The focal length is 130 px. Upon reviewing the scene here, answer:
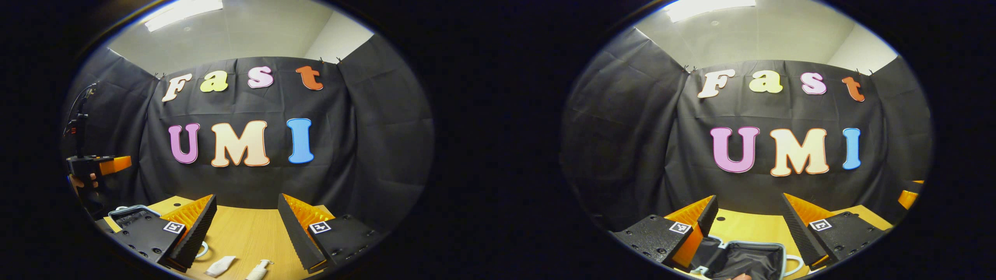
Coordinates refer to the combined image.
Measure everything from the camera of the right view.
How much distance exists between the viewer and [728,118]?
2.489ft

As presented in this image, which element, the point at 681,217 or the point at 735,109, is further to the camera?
the point at 735,109

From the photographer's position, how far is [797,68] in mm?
718

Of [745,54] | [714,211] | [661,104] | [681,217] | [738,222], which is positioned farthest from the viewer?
[745,54]

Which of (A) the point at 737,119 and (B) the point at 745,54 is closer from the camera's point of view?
(A) the point at 737,119

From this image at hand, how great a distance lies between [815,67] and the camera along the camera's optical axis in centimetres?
68.8

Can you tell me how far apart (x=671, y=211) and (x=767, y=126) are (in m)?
1.02

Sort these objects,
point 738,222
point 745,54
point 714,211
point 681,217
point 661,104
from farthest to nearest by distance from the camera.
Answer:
point 745,54 → point 661,104 → point 738,222 → point 714,211 → point 681,217

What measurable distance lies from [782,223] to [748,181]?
14.20 inches

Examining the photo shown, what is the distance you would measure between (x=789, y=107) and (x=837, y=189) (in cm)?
66.8

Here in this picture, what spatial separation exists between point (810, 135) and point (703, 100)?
76.2cm

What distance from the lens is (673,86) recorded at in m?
0.82

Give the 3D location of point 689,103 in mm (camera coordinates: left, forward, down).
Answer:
(443, 836, -340)

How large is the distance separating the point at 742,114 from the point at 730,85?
28.7cm

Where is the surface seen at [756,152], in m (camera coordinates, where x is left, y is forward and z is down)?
(-0.055, 0.696, 0.065)

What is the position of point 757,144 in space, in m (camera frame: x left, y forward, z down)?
(-0.059, 0.700, 0.011)

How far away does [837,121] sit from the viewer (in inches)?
24.81

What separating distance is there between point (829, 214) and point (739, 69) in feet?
3.35

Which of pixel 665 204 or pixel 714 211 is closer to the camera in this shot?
pixel 714 211

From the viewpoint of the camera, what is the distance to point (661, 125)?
2.465 ft

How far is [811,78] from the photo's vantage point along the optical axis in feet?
2.28

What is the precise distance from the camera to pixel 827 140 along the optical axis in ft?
2.09

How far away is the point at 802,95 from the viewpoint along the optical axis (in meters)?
0.69
